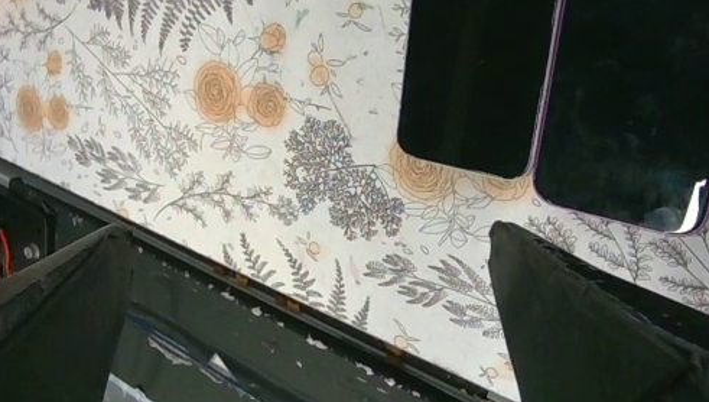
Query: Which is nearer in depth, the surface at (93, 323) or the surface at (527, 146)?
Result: surface at (93, 323)
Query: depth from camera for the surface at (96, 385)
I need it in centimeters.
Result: 12.2
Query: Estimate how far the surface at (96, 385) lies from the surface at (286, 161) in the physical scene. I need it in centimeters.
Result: 25.9
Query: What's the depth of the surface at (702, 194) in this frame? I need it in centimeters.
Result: 25.9
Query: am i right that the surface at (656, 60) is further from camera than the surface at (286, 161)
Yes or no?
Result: no
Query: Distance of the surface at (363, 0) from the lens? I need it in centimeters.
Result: 32.4
